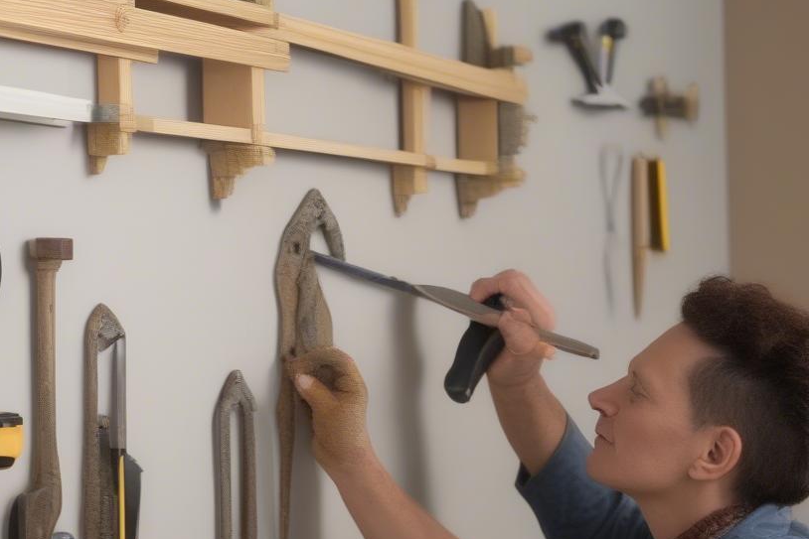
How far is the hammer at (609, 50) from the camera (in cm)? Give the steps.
Edge pixels: (623, 20), (603, 84)
Real span across the line of sight ≈ 13.5 cm
Span in the image = √((623 - 603)² + (84 - 20)²) = 67 px
Focal length ≈ 1440 px
Depth = focal length · real span / span in the image = 1440 · 13.5 / 67 = 290.1 cm
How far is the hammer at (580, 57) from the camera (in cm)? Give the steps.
Edge pixels: (550, 28), (599, 90)
Real span across the line of sight ≈ 15.3 cm
Span in the image = √((599 - 550)² + (90 - 28)²) = 79 px
Depth = focal length · real span / span in the image = 1440 · 15.3 / 79 = 278.9 cm
